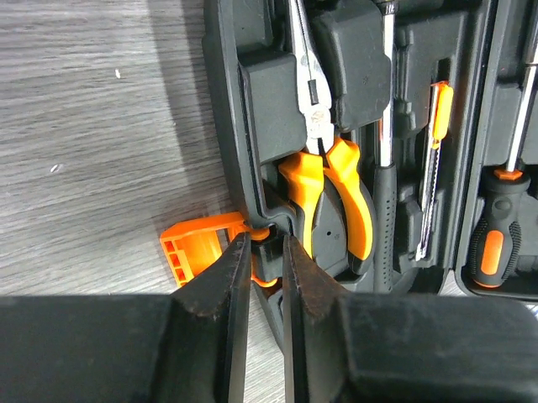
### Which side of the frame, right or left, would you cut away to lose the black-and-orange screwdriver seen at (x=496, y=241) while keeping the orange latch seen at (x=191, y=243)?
right

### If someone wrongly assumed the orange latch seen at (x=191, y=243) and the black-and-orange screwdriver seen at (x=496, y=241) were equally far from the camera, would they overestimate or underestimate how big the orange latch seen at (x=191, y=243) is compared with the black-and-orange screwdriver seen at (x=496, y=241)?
overestimate

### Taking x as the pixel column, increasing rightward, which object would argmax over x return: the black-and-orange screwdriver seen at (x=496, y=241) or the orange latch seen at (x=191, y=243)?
the black-and-orange screwdriver

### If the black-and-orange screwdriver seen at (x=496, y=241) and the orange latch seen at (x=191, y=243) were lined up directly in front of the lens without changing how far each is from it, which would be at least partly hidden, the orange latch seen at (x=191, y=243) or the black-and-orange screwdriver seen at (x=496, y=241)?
the black-and-orange screwdriver

